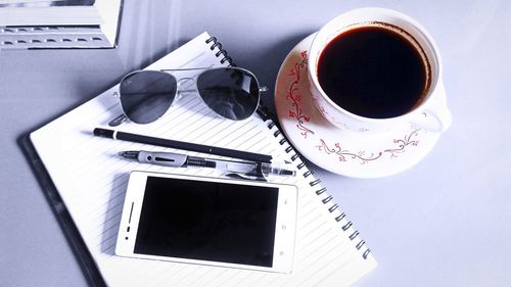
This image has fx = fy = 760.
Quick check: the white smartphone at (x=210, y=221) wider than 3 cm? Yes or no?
yes
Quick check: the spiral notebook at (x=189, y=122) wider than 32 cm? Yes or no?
no
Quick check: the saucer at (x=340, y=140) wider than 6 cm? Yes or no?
yes
